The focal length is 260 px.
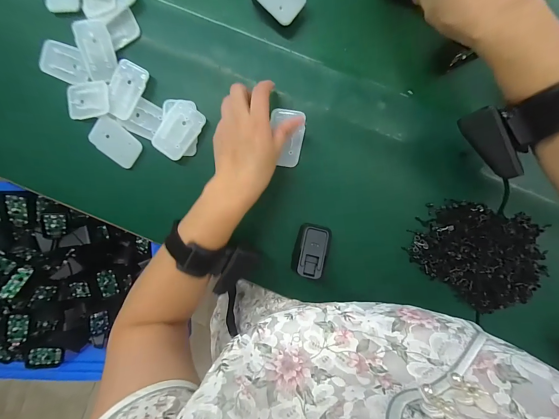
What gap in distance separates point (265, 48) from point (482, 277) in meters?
0.40

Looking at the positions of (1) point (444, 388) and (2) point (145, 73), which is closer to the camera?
(1) point (444, 388)

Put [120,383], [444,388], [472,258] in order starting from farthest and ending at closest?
[472,258] > [120,383] > [444,388]

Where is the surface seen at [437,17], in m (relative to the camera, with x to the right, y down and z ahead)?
(0.152, -0.185, 0.253)

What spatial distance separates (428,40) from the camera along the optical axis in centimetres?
31.4

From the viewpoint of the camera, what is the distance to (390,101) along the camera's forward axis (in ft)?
1.10

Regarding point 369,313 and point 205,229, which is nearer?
point 369,313

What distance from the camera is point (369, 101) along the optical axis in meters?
0.33

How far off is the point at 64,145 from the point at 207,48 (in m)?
0.53

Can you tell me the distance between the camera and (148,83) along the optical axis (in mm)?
335

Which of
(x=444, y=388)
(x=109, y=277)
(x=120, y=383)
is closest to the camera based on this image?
(x=444, y=388)

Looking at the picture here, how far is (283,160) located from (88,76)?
27.4 cm

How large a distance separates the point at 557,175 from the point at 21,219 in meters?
0.77

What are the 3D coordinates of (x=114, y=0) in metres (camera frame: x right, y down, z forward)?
(-0.197, -0.249, 0.312)

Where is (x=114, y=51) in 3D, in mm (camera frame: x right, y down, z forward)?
(-204, -195, 325)

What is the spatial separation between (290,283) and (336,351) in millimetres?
161

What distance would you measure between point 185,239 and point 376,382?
20.8 cm

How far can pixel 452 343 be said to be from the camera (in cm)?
20.0

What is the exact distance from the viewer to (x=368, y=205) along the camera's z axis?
36.1cm

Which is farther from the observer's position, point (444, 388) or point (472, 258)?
point (472, 258)

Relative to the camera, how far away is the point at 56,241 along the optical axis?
52.4 cm

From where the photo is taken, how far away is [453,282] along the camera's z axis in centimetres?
34.1

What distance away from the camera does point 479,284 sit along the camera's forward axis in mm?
333
